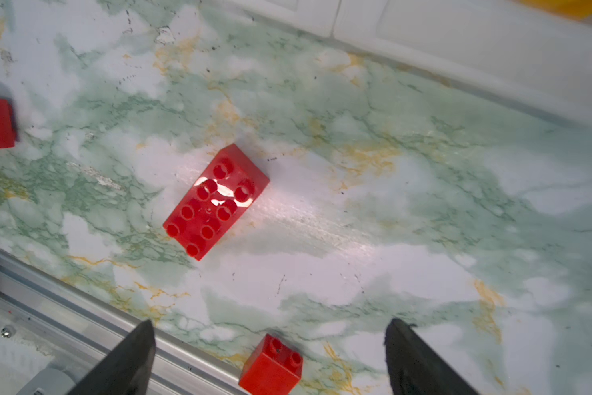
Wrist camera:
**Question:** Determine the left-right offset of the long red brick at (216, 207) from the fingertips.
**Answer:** 3 cm to the left.

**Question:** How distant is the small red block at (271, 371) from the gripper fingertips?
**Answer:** Around 11 cm.

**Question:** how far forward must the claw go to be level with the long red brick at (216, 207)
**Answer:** Around 7 cm.

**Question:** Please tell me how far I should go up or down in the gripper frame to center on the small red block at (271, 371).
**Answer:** 10 cm down.

